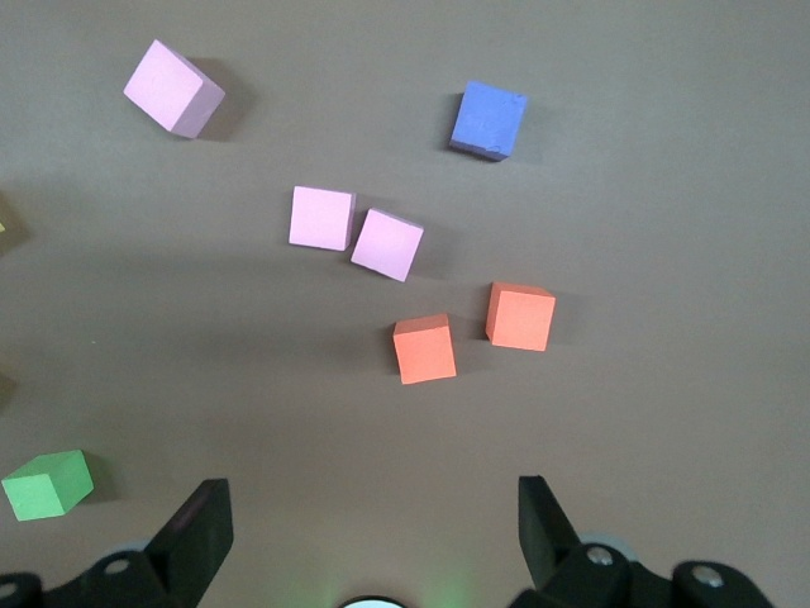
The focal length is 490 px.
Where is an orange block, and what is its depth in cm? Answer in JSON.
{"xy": [423, 342], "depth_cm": 53.9}
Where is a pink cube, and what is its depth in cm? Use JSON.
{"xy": [322, 212], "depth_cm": 50.8}
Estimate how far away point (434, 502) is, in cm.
65.0
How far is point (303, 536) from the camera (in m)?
0.669
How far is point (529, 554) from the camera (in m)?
0.134
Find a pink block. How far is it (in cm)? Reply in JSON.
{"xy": [167, 85], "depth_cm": 48.8}
